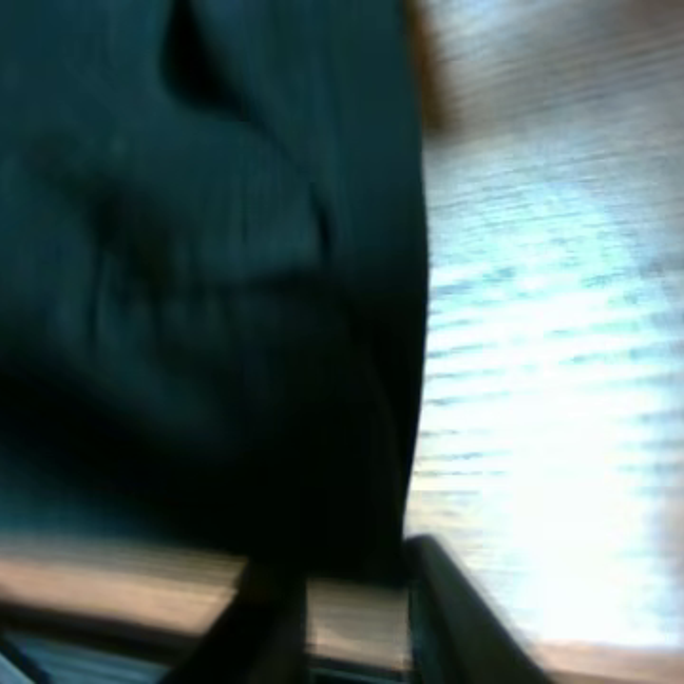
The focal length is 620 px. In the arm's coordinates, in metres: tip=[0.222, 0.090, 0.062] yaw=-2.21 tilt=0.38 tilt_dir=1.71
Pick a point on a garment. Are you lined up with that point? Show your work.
Garment: at (88, 200)
Where the gripper would land: (440, 296)
Error right in the image ≈ -0.091 m
Error up in the image ≈ 0.015 m
Image right, in the arm's axes = (cos(yaw), sin(yaw)) = (cos(-2.21), sin(-2.21)) = (-0.597, -0.803)
Image up, in the arm's axes = (-sin(yaw), cos(yaw)) = (0.803, -0.597)
Move = error right × image right + error up × image up = -0.091 × (-0.597, -0.803) + 0.015 × (0.803, -0.597) = (0.066, 0.064) m
New position = tip + move = (0.222, 0.090) + (0.066, 0.064) = (0.288, 0.154) m
Length of the move = √(0.066² + 0.064²) = 0.092 m
Lined up (within 0.02 m)? 0.092 ≥ 0.02, so no
